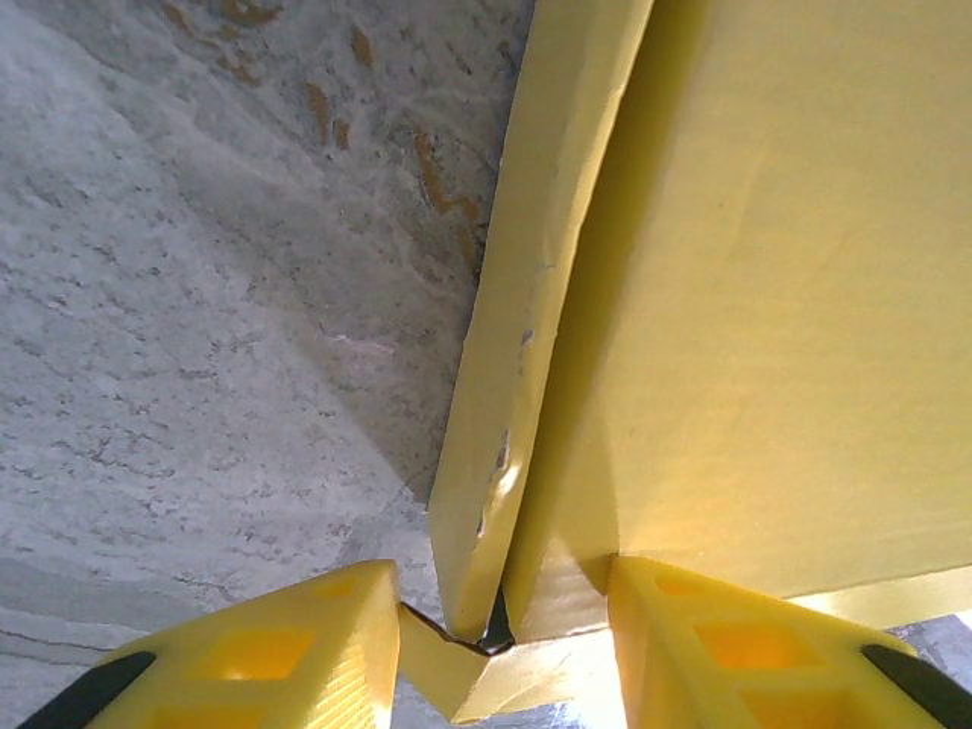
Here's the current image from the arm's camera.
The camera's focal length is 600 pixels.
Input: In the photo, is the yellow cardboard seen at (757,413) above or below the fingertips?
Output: In the photo, the yellow cardboard seen at (757,413) is above the fingertips.
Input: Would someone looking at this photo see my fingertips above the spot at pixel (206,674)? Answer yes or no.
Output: Yes.
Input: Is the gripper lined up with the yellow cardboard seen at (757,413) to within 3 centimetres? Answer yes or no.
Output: No
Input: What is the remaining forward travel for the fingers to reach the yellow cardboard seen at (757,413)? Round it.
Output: Approx. 1 centimetre.
